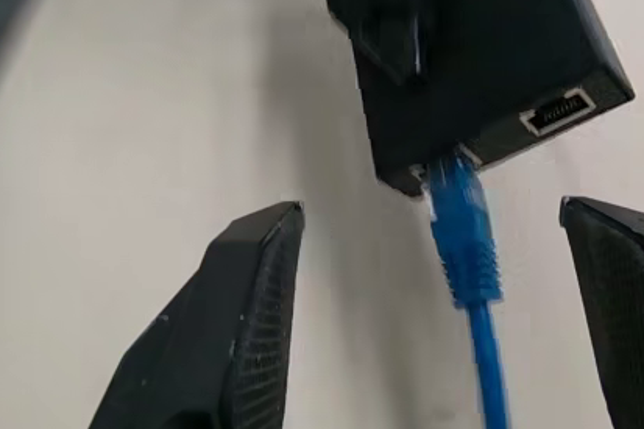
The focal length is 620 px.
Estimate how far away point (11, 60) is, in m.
0.23
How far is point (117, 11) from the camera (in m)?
0.26
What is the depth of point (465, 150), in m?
0.15
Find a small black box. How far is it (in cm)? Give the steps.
Pixel: (521, 58)
Edge pixels: (365, 111), (590, 3)
Span in the image = √((590 − 365)² + (111 − 3)²) = 250 px
Physical span ≈ 6.0 cm
Distance from the camera = focal length × physical span ÷ span in the image = 620 × 6.0 ÷ 250 = 14.9 cm
